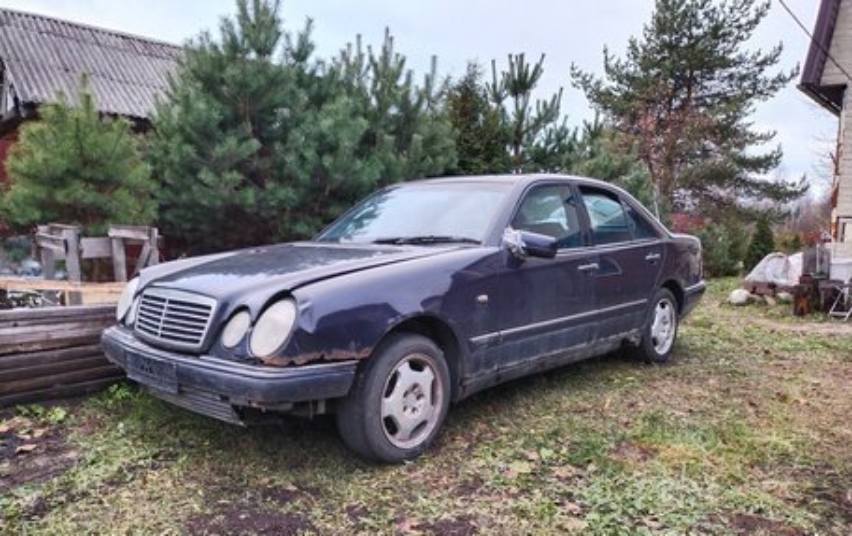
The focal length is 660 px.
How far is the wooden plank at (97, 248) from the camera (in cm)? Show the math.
Edge pixels: (80, 248), (111, 248)
Real size ≈ 26.8 cm
Apparent size = 111 - 80 = 31 px
Distance = focal length * real size / apparent size = 660 * 26.8 / 31 = 570.6 cm
